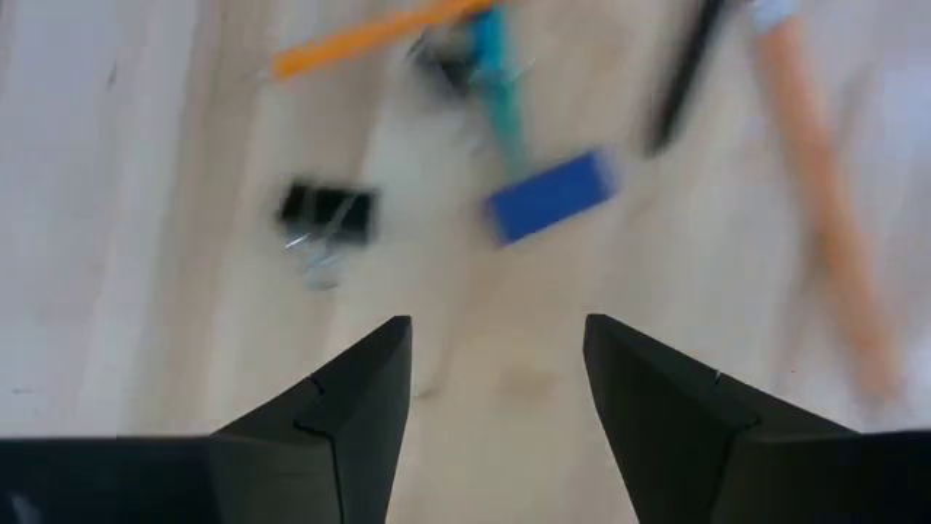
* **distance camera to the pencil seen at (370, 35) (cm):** 16.0
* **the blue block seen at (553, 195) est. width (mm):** 19
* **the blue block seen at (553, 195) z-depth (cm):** 17.7
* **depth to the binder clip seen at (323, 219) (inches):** 6.7
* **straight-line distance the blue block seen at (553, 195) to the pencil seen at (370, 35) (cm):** 8.5
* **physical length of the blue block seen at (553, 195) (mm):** 52
